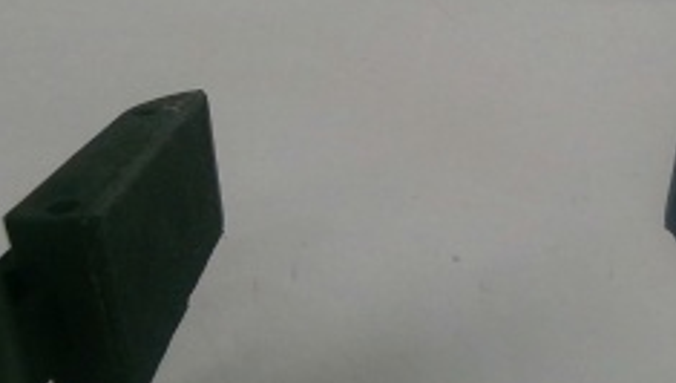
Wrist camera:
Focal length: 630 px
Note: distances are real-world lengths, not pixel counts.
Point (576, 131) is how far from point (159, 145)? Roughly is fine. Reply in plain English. My estimate is 154 mm.
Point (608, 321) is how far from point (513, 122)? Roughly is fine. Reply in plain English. My estimate is 75 mm.
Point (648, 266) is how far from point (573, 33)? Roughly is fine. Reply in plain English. My estimate is 115 mm.
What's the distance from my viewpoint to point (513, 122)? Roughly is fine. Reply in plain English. Around 202 mm.
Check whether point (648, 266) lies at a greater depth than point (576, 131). no
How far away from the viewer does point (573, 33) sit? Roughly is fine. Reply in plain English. Estimated at 243 mm.
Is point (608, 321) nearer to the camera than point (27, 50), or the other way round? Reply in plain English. Looks like point (608, 321).
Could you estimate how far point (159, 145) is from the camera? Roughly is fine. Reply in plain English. Its depth is about 90 mm.
